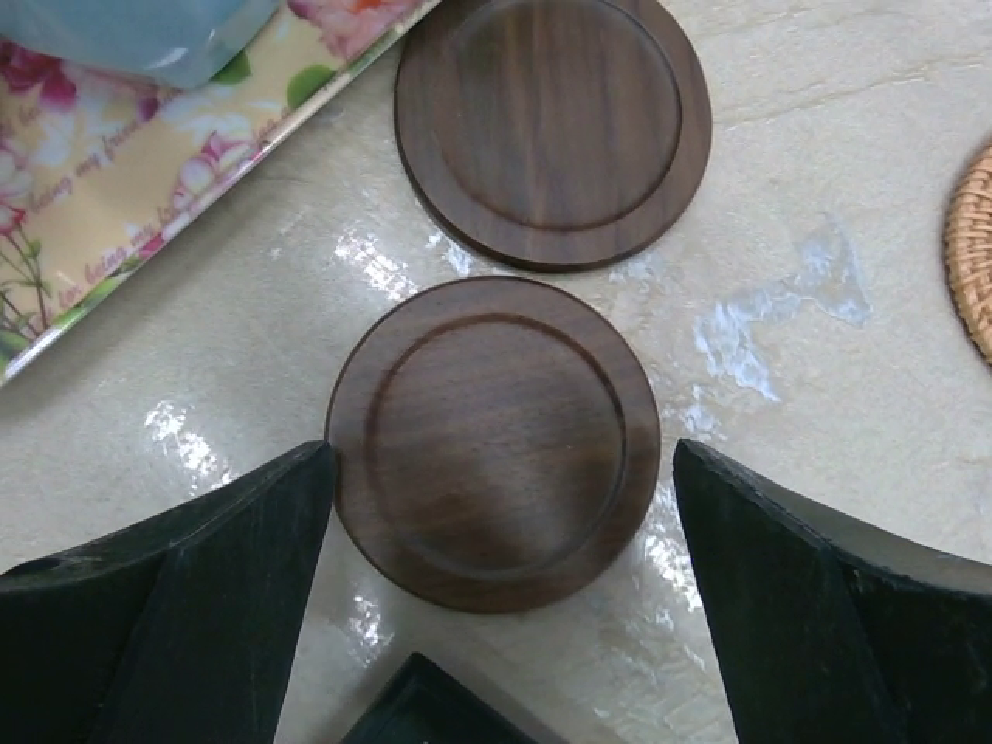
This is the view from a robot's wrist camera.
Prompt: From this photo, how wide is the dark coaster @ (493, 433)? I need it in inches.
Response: roughly 3.4 inches

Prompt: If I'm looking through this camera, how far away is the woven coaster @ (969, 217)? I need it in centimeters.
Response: Looks like 17.8 centimeters.

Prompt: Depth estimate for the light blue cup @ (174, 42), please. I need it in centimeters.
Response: 13.9 centimeters.

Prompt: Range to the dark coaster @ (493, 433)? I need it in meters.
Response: Roughly 0.164 meters from the viewpoint.

